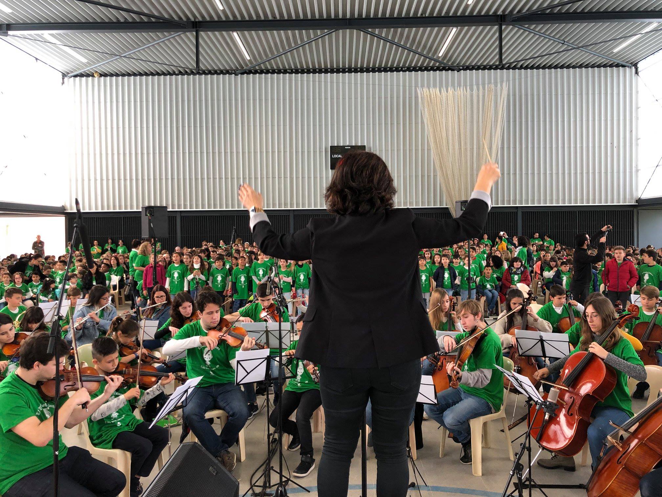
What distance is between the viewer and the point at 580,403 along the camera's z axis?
3508mm

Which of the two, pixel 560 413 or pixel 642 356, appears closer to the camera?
pixel 560 413

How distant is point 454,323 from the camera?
234 inches

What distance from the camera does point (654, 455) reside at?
2.87 m

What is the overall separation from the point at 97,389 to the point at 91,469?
63cm

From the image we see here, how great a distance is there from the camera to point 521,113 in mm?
19484

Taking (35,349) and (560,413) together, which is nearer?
(35,349)

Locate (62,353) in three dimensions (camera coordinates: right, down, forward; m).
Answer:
(-1.53, 0.60, 2.92)

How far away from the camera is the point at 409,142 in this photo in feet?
64.5

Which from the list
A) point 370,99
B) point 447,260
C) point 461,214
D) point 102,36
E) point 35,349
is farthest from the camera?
point 370,99

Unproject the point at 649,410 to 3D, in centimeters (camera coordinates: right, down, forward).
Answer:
(184, 93, 296)

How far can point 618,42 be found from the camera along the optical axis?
1702 cm

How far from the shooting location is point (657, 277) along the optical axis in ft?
31.4

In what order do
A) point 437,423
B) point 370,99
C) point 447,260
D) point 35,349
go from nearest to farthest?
1. point 35,349
2. point 437,423
3. point 447,260
4. point 370,99

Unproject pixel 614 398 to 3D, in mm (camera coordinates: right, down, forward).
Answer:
(2006, 1059, 3619)

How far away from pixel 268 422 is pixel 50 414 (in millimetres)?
1953

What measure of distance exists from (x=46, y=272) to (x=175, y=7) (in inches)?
305

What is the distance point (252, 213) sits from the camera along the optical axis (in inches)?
82.8

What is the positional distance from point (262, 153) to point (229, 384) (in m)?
16.1

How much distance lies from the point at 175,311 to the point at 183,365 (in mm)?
602

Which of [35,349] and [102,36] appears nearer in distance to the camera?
[35,349]

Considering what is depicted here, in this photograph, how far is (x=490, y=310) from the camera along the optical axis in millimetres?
11344

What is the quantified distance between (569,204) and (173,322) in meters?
17.6
